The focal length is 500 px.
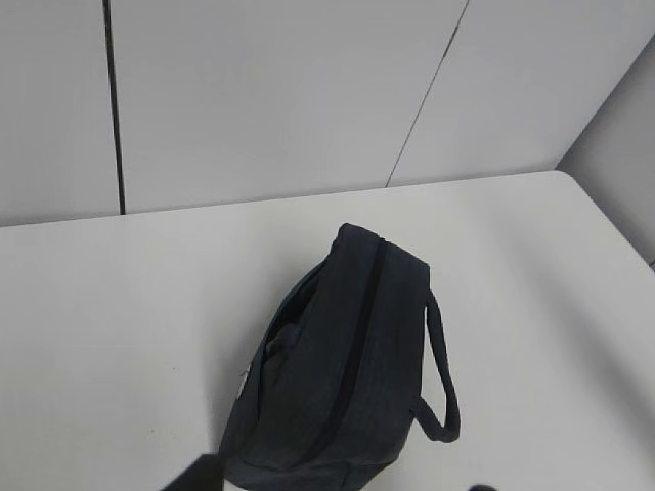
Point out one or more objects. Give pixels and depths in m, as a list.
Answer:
- lunch bag [349, 380]: 0.412 m

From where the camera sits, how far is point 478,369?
58.8cm

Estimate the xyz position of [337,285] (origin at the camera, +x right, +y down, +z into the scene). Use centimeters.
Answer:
(0.9, 5.2, 45.8)

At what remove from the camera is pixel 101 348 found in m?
0.502

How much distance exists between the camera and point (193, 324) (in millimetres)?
539

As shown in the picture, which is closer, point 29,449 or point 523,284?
point 29,449

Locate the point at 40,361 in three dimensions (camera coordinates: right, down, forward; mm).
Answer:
(-273, 126, 482)

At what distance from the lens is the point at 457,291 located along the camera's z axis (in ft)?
2.142

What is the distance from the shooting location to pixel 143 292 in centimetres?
54.6

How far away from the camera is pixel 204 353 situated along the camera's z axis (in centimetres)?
52.3

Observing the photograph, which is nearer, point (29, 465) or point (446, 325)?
point (29, 465)

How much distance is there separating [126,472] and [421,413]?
261 mm

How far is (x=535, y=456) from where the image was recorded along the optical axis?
542mm

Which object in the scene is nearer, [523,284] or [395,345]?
[395,345]

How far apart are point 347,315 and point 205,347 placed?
0.573ft

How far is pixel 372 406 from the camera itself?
404 millimetres

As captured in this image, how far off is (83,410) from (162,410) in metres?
0.069

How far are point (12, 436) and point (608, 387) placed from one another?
0.635m
